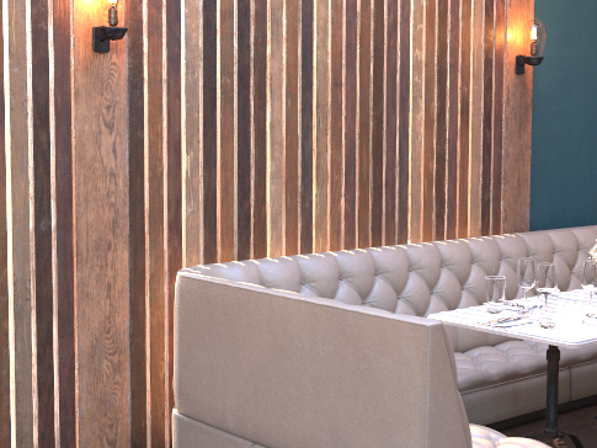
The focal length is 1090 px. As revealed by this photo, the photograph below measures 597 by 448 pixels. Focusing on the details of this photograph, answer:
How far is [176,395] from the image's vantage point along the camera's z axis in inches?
187

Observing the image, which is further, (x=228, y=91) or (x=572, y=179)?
(x=572, y=179)

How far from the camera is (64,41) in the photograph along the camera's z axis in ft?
14.9

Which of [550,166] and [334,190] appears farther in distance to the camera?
[550,166]

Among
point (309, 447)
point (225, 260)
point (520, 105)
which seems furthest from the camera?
point (520, 105)

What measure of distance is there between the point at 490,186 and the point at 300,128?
4.79 feet

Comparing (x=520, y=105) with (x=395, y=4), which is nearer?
(x=395, y=4)

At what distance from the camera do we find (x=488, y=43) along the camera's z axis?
619cm

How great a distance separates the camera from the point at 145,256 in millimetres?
4912

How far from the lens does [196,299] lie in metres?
4.57

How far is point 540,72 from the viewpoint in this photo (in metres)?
6.57

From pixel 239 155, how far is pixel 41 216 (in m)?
1.03

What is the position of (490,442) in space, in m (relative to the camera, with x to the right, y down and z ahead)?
(0.72, 0.82, 4.07)

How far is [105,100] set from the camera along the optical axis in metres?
4.68

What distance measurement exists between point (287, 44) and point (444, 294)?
61.2 inches

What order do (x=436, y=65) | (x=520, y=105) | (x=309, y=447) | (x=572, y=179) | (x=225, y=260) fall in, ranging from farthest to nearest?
1. (x=572, y=179)
2. (x=520, y=105)
3. (x=436, y=65)
4. (x=225, y=260)
5. (x=309, y=447)

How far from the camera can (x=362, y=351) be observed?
12.4ft

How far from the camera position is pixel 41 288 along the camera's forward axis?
4574 mm

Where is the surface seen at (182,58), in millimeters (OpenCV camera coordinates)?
(-519, -747, 4940)

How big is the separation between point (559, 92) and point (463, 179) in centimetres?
105

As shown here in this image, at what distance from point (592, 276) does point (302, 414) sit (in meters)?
1.45

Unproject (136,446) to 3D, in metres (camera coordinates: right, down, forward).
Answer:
(-0.72, 0.99, 4.92)

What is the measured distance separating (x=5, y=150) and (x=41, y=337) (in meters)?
0.79
